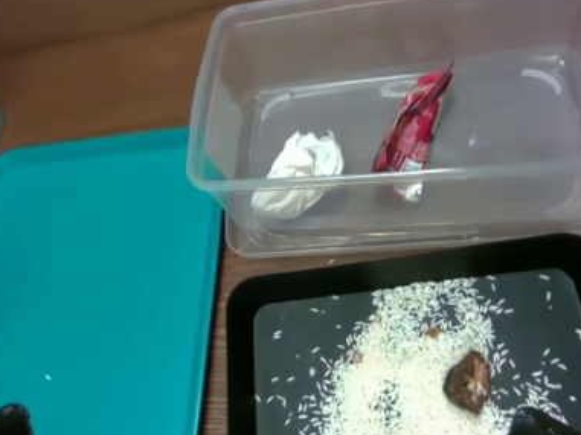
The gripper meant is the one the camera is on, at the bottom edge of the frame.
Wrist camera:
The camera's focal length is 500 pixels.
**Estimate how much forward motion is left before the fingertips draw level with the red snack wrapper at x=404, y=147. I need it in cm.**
35.8 cm.

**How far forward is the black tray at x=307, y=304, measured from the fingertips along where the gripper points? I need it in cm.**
28.4 cm.

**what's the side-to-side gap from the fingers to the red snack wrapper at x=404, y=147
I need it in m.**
0.117 m to the right.

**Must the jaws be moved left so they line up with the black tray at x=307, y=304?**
Nope.

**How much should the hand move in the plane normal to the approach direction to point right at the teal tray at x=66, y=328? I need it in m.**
0.189 m to the left, then 0.185 m down.

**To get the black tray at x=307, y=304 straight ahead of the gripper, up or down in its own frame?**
Down.

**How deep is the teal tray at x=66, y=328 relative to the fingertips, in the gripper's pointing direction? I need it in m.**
0.315 m.

